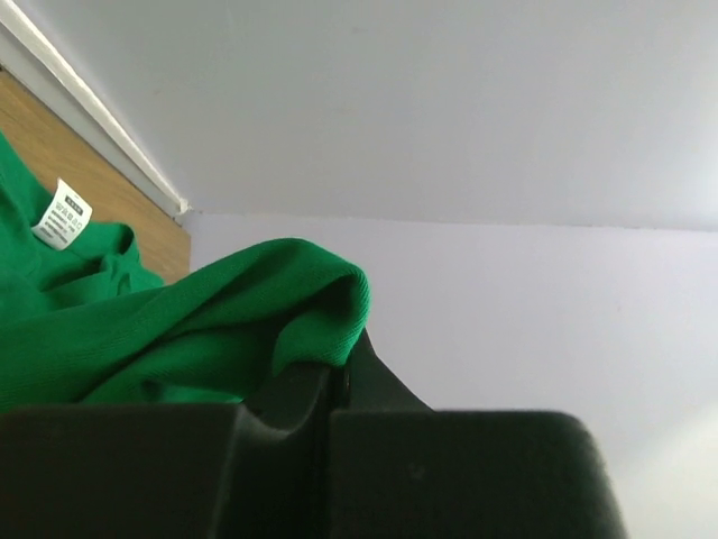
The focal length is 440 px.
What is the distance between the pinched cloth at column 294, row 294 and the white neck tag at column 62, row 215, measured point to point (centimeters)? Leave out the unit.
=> 17.7
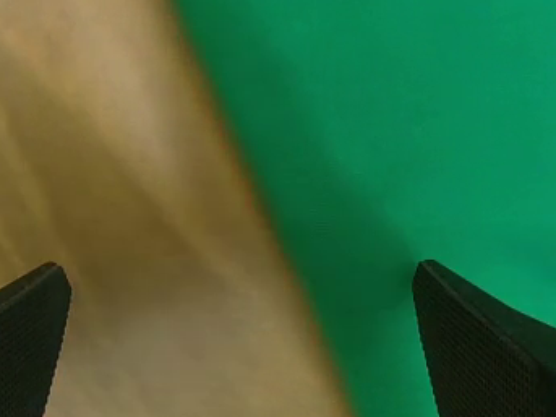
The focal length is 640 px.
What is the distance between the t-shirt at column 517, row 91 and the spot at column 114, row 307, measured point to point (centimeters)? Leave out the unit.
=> 13.2
